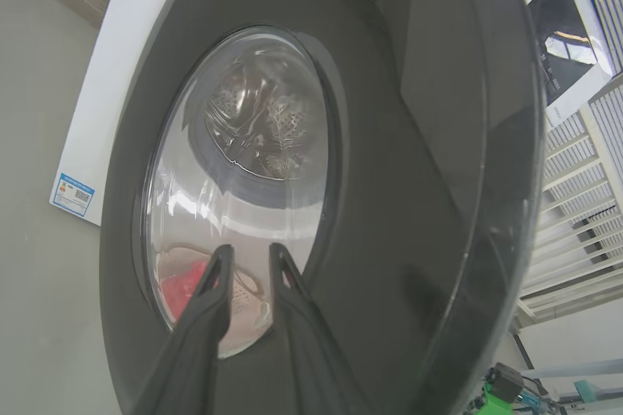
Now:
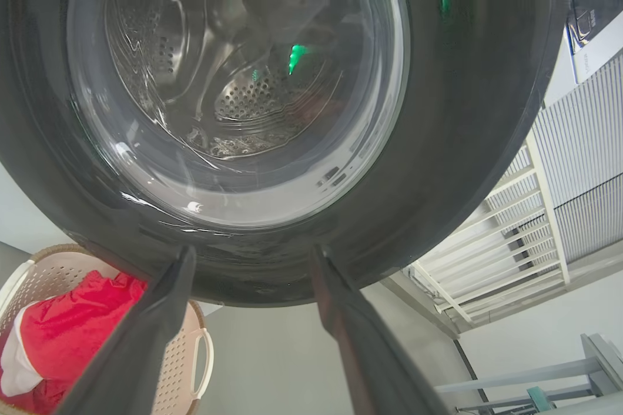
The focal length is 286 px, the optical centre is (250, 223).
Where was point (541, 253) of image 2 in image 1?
[617, 244]
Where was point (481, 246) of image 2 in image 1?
[545, 237]
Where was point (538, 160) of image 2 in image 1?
[603, 150]
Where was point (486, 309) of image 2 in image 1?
[551, 304]
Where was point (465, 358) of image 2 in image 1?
[526, 352]
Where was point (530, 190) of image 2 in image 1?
[597, 180]
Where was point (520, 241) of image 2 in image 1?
[591, 232]
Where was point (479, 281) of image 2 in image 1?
[543, 274]
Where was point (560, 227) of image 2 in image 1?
out of view
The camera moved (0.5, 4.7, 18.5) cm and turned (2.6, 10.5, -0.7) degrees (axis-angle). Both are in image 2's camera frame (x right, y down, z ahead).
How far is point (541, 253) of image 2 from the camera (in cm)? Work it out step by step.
In image 1: (617, 244)
Lens distortion: too large to triangulate
Estimated depth: about 171.4 cm
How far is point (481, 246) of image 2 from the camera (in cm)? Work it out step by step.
In image 1: (545, 237)
Lens distortion: too large to triangulate
Estimated depth: about 179.5 cm
